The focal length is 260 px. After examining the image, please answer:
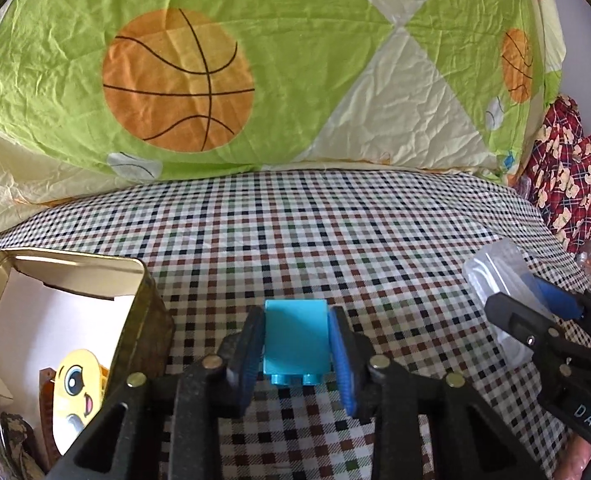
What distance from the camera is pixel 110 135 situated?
0.195 m

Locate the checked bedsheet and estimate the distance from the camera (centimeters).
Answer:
[344, 231], 23.3 centimeters

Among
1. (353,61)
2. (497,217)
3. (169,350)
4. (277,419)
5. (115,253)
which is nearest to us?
(277,419)

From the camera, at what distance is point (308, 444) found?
3.88 inches

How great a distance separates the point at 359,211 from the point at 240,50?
20.2cm

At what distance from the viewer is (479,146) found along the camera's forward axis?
339 mm

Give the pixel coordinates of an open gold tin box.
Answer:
(145, 298)

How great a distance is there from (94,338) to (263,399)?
0.391ft

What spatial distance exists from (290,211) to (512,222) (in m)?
0.341

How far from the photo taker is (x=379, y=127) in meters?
0.286

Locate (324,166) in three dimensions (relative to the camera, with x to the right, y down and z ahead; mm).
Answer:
(36, -93, 311)

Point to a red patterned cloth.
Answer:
(573, 172)

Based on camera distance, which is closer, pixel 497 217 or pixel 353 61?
pixel 353 61

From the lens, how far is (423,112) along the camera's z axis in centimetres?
28.1

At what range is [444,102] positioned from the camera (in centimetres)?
27.5

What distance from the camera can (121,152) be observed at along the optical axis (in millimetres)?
215

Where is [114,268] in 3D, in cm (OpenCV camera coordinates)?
(-10.7, 1.6, 12.2)

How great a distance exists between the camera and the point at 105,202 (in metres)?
0.246

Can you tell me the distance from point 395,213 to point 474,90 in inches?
10.37

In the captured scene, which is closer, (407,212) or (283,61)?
(283,61)

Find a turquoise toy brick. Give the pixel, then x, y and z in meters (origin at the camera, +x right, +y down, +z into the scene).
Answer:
(296, 341), at (0.000, 0.046, 0.109)
